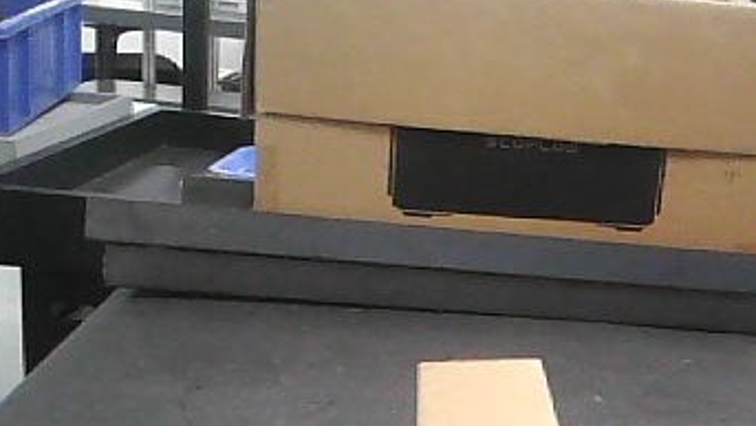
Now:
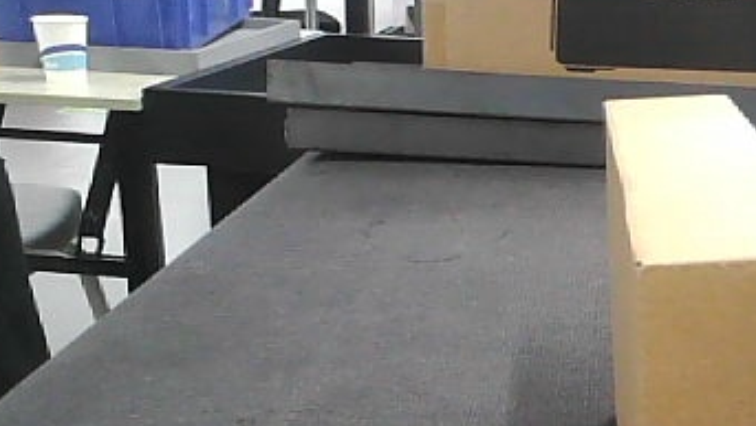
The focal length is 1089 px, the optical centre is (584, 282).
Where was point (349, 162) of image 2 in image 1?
[171, 300]
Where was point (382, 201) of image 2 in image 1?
[202, 359]
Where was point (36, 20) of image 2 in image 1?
out of view
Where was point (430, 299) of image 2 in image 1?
out of view
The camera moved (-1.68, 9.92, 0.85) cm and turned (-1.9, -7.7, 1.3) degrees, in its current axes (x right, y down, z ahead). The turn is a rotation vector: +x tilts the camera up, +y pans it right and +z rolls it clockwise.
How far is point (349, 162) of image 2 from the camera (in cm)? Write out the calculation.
Match in image 1: (171, 300)
Lens distortion: small
With the camera's turn undone = (171, 300) rotated by (1.9, 7.7, -1.3) degrees = (331, 271)
Parallax in y = 271 - 162 = 109 px
Pixels from centre = 271 - 282 = -11 px
Depth = (focal length * move down - pixels from centre * move ahead) / parallax = (1089 * 9.92 - (-11) * 0.85) / 109 = (10802.88 - (-9.35)) / 109 = 10812.23 / 109 = 99.2 cm
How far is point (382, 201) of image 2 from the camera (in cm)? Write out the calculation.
Match in image 1: (202, 359)
Lens distortion: small
With the camera's turn undone = (202, 359) rotated by (1.9, 7.7, -1.3) degrees = (362, 327)
Parallax in y = 327 - 201 = 126 px
Pixels from centre = 327 - 282 = 45 px
Depth = (focal length * move down - pixels from centre * move ahead) / parallax = (1089 * 9.92 - 45 * 0.85) / 126 = (10802.88 - 38.25) / 126 = 10764.63 / 126 = 85.4 cm
